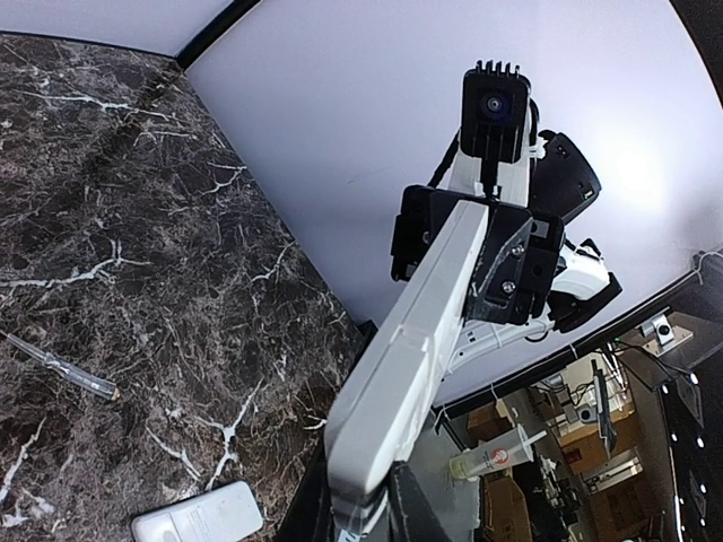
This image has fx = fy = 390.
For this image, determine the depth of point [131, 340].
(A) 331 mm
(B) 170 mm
A
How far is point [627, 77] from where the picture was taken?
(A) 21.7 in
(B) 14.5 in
A
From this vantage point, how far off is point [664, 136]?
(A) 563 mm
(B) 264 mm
A
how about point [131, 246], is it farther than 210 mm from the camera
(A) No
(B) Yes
B
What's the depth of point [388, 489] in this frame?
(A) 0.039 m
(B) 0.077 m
B
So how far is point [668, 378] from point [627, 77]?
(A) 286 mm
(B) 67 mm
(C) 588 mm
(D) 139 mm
C
